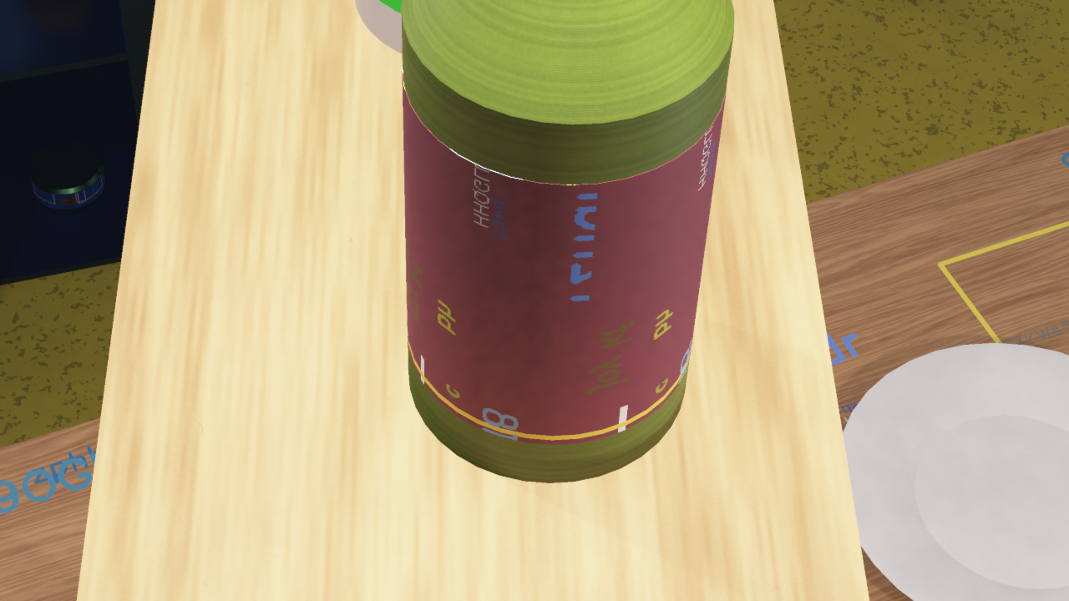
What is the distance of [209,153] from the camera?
0.57 metres

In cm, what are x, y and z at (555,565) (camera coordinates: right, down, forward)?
(0.5, 6.0, 48.5)

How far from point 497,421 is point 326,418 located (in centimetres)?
4.8

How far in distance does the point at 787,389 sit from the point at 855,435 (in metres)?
0.63

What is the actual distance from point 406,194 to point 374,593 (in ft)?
0.30

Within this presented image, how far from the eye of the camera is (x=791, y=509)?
1.633 ft

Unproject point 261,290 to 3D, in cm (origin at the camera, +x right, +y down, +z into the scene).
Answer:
(-6.9, -0.3, 53.8)

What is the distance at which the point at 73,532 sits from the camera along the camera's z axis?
1.10 meters

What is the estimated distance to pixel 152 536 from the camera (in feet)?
1.60

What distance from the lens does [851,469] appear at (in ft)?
3.69

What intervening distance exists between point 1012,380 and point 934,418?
0.05m

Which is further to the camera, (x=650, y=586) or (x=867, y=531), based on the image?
(x=867, y=531)

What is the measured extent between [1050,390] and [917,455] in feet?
0.29

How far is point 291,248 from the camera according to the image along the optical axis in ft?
1.80

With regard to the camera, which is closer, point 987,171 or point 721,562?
point 721,562

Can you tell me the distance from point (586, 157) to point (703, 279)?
13.1 centimetres

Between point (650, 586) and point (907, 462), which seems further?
point (907, 462)

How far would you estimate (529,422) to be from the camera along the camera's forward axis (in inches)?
19.04

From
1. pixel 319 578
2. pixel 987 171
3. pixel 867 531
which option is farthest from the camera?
pixel 987 171

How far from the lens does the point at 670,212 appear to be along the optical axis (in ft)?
1.46

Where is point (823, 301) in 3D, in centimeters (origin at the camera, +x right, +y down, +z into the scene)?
(16.6, 0.1, 122.3)

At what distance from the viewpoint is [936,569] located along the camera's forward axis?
1090 millimetres

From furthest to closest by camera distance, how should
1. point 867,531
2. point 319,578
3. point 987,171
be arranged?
point 987,171 → point 867,531 → point 319,578
